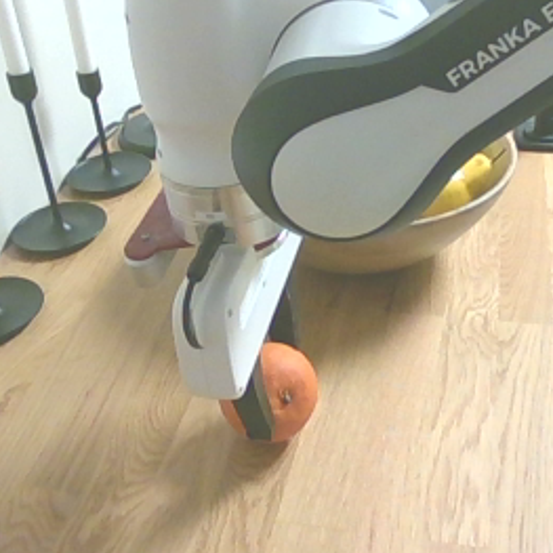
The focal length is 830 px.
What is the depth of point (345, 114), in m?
0.362
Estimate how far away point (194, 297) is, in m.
0.471
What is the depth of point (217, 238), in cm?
50.0
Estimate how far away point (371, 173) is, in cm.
37.0
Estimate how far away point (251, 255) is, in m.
0.520
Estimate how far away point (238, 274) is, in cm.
50.0
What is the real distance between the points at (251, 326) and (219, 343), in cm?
4.4
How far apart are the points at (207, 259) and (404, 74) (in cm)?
18.7
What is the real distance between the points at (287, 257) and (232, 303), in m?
0.117
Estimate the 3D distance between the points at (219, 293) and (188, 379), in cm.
6.2
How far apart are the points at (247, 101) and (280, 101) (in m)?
0.093
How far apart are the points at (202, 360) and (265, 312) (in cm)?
7.4
